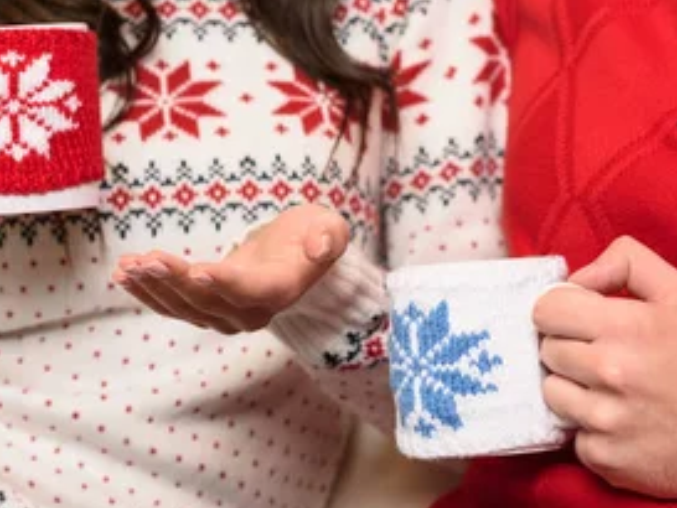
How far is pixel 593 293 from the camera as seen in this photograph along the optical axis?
107 centimetres

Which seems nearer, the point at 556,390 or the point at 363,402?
the point at 556,390

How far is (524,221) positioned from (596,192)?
0.09 metres

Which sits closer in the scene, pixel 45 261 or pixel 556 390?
pixel 556 390

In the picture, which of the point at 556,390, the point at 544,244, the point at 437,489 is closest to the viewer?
the point at 556,390

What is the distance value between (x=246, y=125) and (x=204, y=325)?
0.85 feet

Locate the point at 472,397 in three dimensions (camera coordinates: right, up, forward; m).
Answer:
(0.08, -0.08, 1.05)

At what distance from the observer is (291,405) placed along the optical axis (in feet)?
4.57

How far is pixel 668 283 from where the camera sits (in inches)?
44.2

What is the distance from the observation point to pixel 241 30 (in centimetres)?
138

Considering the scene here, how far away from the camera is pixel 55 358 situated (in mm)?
1334

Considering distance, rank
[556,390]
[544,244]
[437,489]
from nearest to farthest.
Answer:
1. [556,390]
2. [544,244]
3. [437,489]

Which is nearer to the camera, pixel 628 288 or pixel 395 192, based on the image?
pixel 628 288

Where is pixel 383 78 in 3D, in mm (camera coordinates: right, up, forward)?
(35, 136, 1375)

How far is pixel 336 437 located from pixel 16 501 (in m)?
0.31

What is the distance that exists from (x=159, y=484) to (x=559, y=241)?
34cm

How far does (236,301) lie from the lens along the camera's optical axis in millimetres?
1066

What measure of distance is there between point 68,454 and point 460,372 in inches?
14.8

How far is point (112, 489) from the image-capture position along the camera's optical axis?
1.29 meters

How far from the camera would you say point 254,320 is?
111 centimetres

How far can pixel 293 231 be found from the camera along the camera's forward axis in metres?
1.10

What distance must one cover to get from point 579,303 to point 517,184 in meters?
0.28

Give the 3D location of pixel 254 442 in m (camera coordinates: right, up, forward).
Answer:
(-0.06, -0.14, 1.35)
